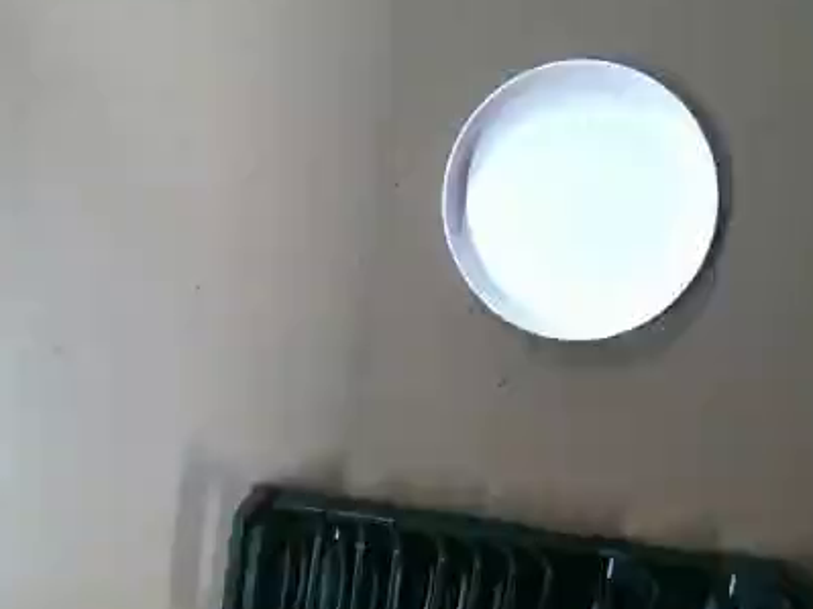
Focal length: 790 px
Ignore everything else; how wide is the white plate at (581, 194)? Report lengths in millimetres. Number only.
189
